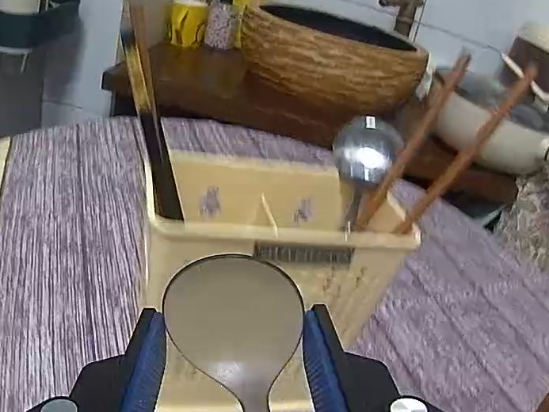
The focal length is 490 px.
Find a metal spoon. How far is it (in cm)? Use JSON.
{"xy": [367, 145], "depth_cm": 29.3}
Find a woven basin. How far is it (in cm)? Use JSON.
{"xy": [319, 55], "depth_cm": 78.8}
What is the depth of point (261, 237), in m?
0.219
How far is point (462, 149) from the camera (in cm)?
80.8
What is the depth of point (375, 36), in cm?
105.8
